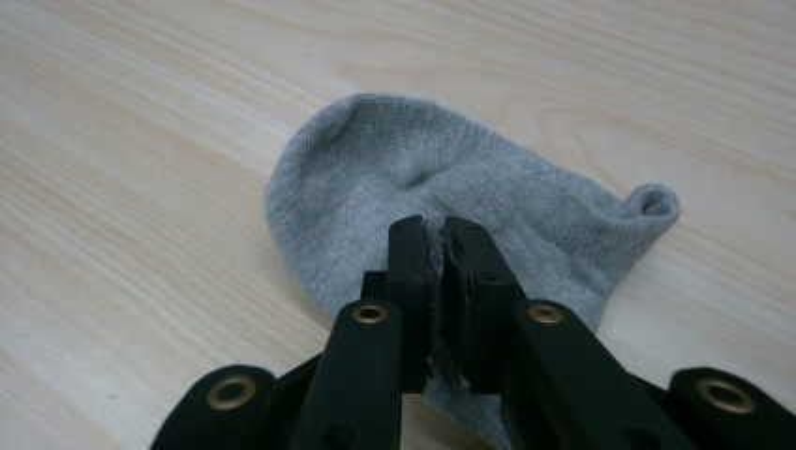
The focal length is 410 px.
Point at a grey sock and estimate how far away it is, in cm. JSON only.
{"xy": [387, 160], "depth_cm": 11.4}
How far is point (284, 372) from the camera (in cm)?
11.0
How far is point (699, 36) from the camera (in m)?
0.159
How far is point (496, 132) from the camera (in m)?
0.142
